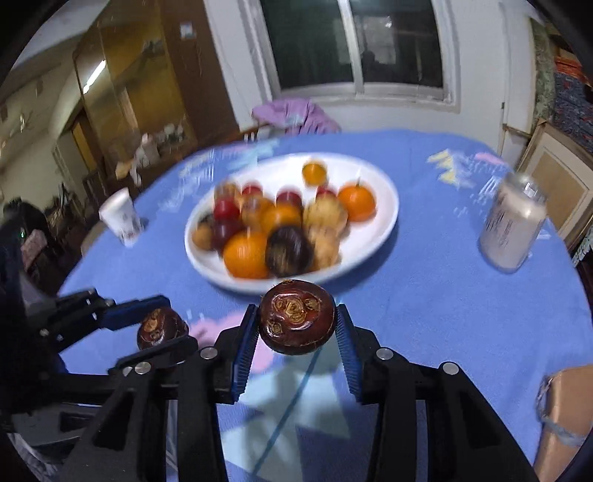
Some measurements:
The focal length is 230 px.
### Tell me the distance from the camera to the plate at <386, 223>.
Approximately 8.4 inches

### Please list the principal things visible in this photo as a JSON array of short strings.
["robot gripper", "dark brown round fruit-like object", "white plate", "assorted fruit", "white paper cup", "can", "blue tablecloth", "table", "purple cloth", "window", "brown box-like object"]

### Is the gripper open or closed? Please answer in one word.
Closed

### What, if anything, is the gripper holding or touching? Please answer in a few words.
A shiny, dark brown, round object

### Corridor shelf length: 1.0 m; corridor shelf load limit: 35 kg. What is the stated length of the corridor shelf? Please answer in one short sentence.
The stated length of the corridor shelf is 1.0 m.

